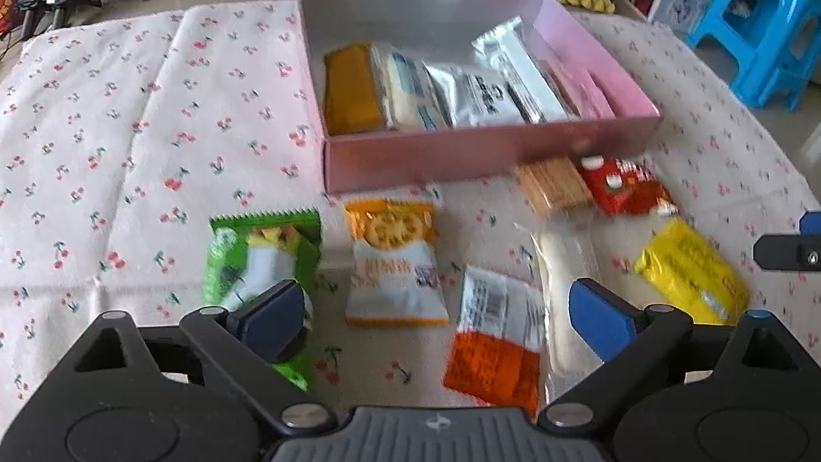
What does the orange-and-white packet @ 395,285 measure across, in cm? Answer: 4.2
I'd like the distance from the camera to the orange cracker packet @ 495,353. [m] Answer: 0.199
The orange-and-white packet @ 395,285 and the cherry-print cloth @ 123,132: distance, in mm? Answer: 224
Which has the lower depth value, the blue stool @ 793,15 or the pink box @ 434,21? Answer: pink box
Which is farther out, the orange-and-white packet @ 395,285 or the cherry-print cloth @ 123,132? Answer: cherry-print cloth
